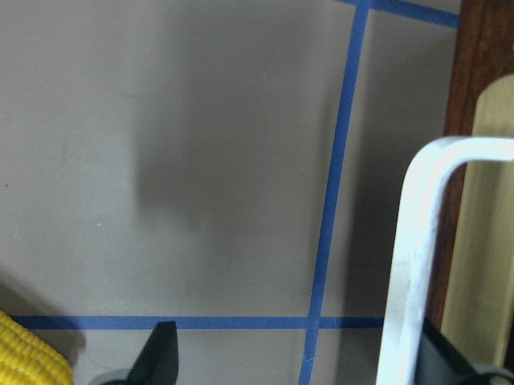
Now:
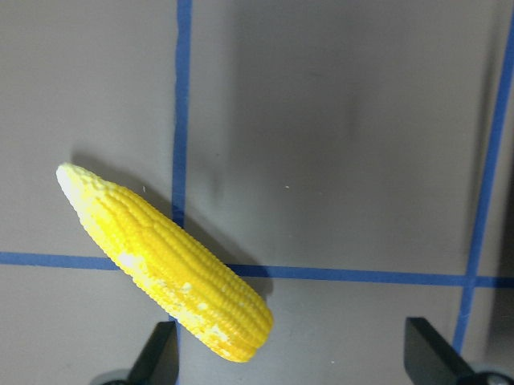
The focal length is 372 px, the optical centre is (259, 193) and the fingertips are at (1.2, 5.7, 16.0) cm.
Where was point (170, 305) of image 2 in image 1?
out of view
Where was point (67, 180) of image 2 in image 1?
out of view
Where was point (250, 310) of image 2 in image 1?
[34, 377]
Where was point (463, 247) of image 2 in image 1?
[305, 287]
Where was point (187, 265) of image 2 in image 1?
out of view
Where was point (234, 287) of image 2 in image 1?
[15, 349]
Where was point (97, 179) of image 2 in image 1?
out of view
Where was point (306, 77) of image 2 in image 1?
[122, 99]
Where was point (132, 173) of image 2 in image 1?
out of view
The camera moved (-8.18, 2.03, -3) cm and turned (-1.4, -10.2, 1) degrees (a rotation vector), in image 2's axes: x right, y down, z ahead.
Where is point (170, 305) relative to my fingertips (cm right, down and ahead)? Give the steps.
In image 1: out of view, so can't triangulate
Estimated depth ≈ 25.5 cm
Right of the camera = (x − centre x) × depth / focal length = (170 − 259) × 25.5 / 372 = -6.1 cm
Down from the camera = (y − centre y) × depth / focal length = (305 − 193) × 25.5 / 372 = 7.7 cm
From the fingertips = (right, down, depth) − fingertips = (-6.1, 7.7, 25.5) − (1.2, 5.7, 16.0) = (-7.3, 2.0, 9.5) cm
Is that point where the fingertips would close? no
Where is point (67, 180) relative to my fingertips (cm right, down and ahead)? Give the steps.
In image 1: out of view, so can't triangulate
Estimated depth ≈ 24.9 cm
Right of the camera = (x − centre x) × depth / focal length = (67 − 259) × 24.9 / 372 = -12.9 cm
Down from the camera = (y − centre y) × depth / focal length = (180 − 193) × 24.9 / 372 = -0.9 cm
From the fingertips = (right, down, depth) − fingertips = (-12.9, -0.9, 24.9) − (1.2, 5.7, 16.0) = (-14.1, -6.6, 8.9) cm
Is that point where the fingertips would close? no
